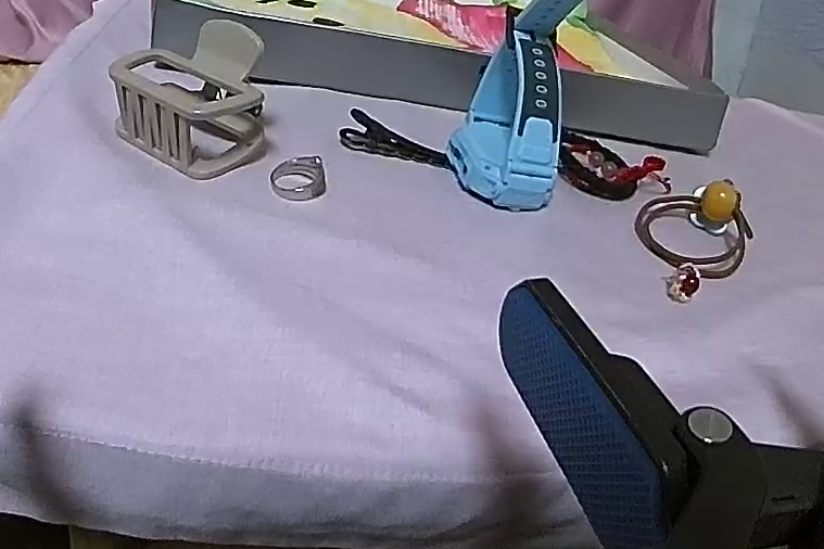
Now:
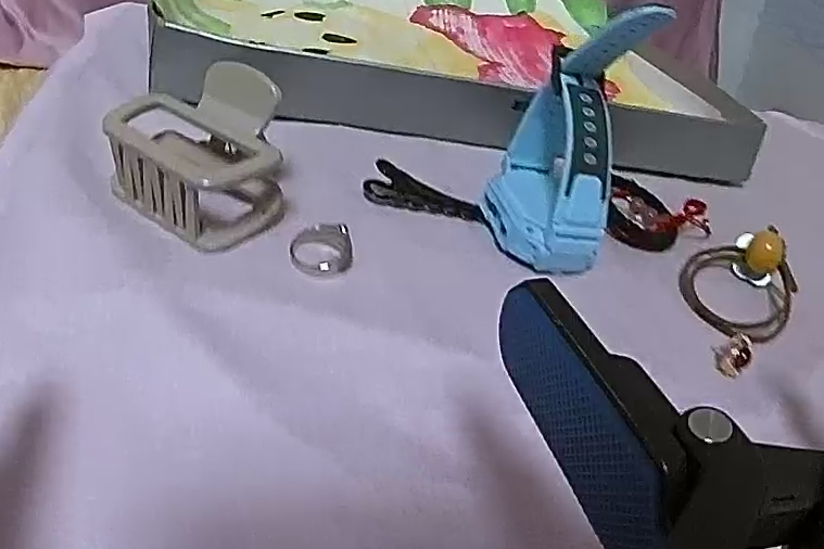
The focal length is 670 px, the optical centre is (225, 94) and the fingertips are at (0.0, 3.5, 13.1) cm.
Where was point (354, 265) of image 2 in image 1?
[327, 191]
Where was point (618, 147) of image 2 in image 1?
[582, 111]
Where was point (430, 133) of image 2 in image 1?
[404, 97]
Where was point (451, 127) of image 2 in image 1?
[423, 92]
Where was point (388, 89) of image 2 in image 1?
[364, 52]
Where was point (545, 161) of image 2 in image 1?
[505, 113]
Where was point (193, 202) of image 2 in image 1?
[186, 135]
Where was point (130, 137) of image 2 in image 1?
[133, 79]
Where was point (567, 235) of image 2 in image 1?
[521, 172]
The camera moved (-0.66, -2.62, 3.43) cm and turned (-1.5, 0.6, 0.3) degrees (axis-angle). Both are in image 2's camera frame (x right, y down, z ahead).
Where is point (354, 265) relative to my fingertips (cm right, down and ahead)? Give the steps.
Same point in image 1: (327, 191)
Lens distortion: small
With the camera's turn undone = (327, 191) rotated by (1.5, -0.6, -0.3) degrees = (320, 173)
Disparity in y = 173 - 265 = -92 px
Pixels from centre = 173 - 94 = 79 px
Depth = (focal length × move down - pixels from centre × move ahead) / disparity = (670 × (-2.62) - 79 × 3.43) / (-92) = (-1755.4 - 270.97) / (-92) = -2026.37 / (-92) = 22.0 cm
Right of the camera ≈ 4.4 cm
Down from the camera ≈ 5.8 cm
Offset = (right, down, depth) - fingertips = (4.4, 5.8, 22.0) - (0.0, 3.5, 13.1) = (4.4, 2.3, 8.9) cm
Between the fingers? no
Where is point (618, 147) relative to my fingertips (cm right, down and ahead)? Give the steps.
Same point in image 1: (582, 111)
Lens distortion: too large to triangulate
Depth by eye ≈ 29.3 cm
Right of the camera ≈ 19.7 cm
Down from the camera ≈ 2.6 cm
Offset = (right, down, depth) - fingertips = (19.7, 2.6, 29.3) - (0.0, 3.5, 13.1) = (19.7, -0.9, 16.2) cm
Between the fingers? no
